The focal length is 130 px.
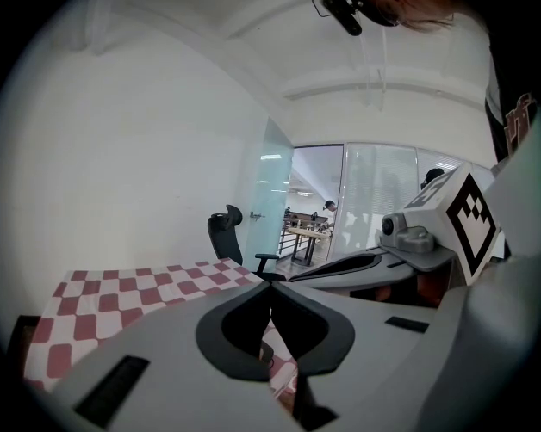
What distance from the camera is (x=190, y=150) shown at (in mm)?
935

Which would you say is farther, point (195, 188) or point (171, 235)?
point (195, 188)

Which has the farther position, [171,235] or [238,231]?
[238,231]

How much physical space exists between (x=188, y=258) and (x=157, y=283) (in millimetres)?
810

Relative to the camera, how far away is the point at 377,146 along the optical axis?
4.961 ft

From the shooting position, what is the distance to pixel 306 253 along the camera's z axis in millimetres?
3244

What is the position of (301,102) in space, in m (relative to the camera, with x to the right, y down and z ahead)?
(0.619, -2.296, 2.125)

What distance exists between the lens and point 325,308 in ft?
0.195

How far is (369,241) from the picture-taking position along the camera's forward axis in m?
1.594

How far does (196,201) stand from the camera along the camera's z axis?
3.535 ft

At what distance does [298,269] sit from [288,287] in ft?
9.337

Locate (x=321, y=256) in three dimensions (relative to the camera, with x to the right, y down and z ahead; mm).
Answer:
(1295, 1032, 3086)

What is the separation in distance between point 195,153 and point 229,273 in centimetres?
101.6

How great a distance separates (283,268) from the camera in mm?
2661

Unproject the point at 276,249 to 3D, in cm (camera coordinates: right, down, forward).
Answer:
(9.9, 60.2, 225.2)

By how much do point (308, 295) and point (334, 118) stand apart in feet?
8.812

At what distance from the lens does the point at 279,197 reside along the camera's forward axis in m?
2.109

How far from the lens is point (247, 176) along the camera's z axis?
152.1 cm

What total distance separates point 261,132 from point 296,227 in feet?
7.752

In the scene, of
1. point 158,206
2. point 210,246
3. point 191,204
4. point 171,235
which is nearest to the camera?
point 158,206

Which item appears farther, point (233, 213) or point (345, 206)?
point (345, 206)

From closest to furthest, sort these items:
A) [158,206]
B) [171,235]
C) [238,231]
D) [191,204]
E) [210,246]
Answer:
1. [158,206]
2. [171,235]
3. [191,204]
4. [210,246]
5. [238,231]

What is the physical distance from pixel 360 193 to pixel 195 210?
6.862 feet
